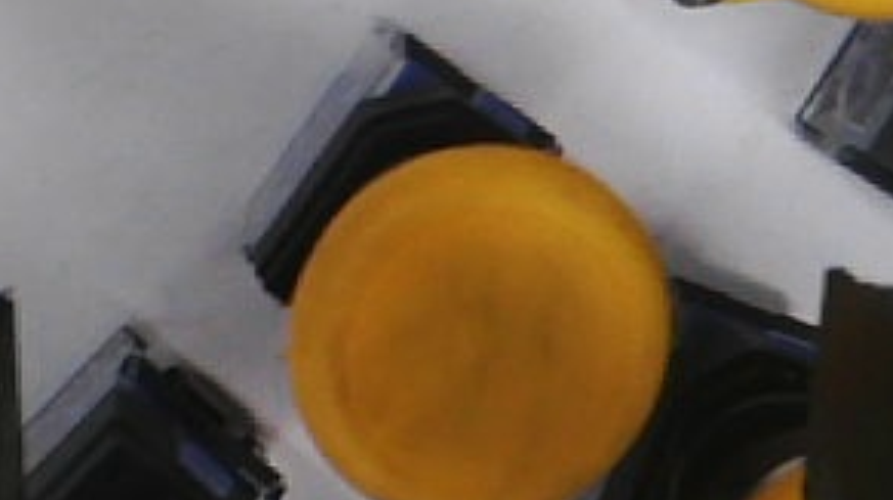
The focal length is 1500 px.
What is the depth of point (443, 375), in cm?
14.6
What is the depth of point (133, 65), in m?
0.211
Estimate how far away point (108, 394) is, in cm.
19.0
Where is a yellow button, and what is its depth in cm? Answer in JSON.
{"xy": [480, 311], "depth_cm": 14.6}
